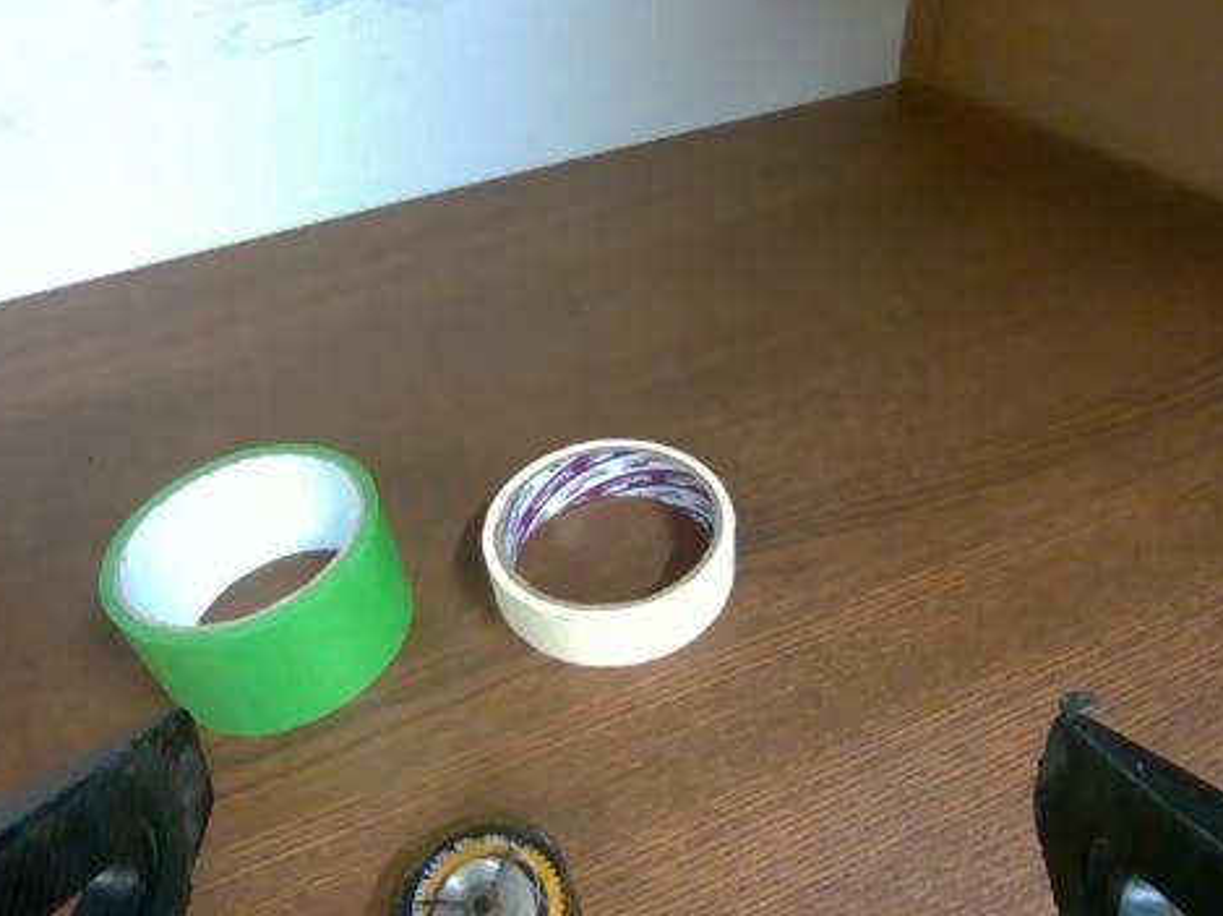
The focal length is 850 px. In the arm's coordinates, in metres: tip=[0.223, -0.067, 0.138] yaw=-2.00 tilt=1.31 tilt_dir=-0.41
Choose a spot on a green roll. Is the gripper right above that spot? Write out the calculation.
Green roll: pixel (262, 669)
Where the gripper would land: below the picture
Offset right in the picture: about -0.121 m
Offset up in the picture: about 0.102 m
Picture right, in the arm's axes = (cos(yaw), sin(yaw)) = (cos(-2.00), sin(-2.00)) = (-0.416, -0.909)
Picture up, in the arm's axes = (-sin(yaw), cos(yaw)) = (0.909, -0.416)
Move = offset right * picture right + offset up * picture up = -0.121 * (-0.416, -0.909) + 0.102 * (0.909, -0.416) = (0.143, 0.068) m
New position = tip + move = (0.223, -0.067) + (0.143, 0.068) = (0.366, 0.001) m
Distance to move = sqrt(0.143^2 + 0.068^2) = 0.158 m
Lined up (within 0.02 m)? 0.158 >= 0.02, so no
